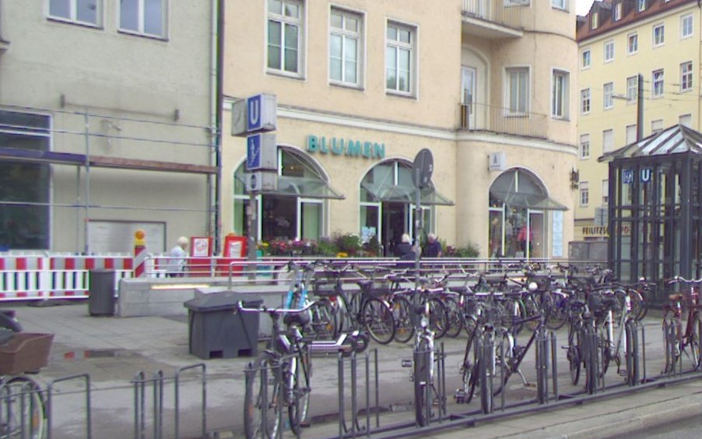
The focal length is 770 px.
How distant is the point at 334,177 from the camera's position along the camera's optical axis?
23.0 metres

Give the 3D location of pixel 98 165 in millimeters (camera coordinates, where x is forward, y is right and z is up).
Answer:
(19322, -5799, 1199)

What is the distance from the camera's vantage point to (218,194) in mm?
20042

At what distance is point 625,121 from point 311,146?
39121mm

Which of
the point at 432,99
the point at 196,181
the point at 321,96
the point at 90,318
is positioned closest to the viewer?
the point at 90,318

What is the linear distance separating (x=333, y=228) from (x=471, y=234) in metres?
4.96

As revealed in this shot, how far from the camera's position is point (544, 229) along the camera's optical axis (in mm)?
26934

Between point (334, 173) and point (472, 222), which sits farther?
point (472, 222)

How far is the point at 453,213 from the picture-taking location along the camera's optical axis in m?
25.3

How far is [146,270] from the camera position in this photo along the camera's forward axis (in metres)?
15.9

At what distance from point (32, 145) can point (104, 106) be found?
6.22ft

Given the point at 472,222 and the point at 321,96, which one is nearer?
the point at 321,96

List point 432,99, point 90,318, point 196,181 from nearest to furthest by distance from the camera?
point 90,318, point 196,181, point 432,99

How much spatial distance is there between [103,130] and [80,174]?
1169mm

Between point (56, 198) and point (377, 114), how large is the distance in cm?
925

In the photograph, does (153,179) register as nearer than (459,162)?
Yes

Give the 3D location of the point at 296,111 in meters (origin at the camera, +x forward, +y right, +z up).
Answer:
(22.34, -1.44, 2.90)

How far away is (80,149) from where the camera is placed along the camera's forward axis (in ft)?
63.7

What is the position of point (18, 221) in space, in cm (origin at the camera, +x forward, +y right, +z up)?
(1832, -716, -8)

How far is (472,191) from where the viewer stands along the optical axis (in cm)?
2511

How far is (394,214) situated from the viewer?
28528 millimetres

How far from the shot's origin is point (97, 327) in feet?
44.0

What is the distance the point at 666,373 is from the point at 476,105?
66.7ft
